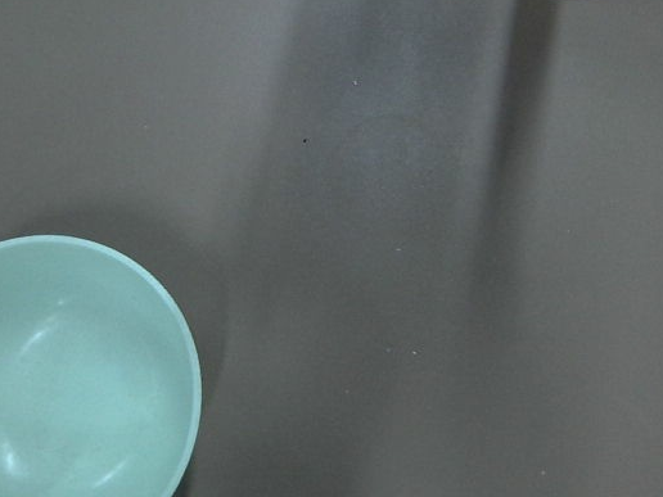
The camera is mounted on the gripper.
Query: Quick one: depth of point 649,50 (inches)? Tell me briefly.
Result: Along the camera's viewing axis, point 649,50 is 13.2 inches out.
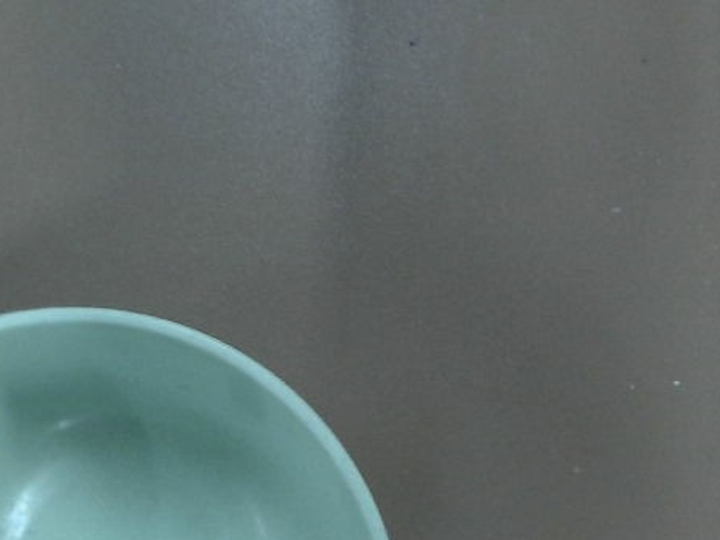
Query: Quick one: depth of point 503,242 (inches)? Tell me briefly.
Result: Along the camera's viewing axis, point 503,242 is 8.4 inches out.
